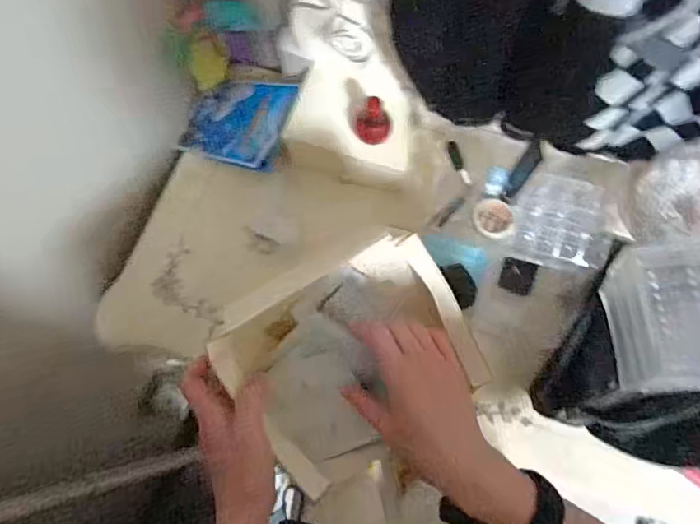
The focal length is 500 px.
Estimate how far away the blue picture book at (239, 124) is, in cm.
75.4
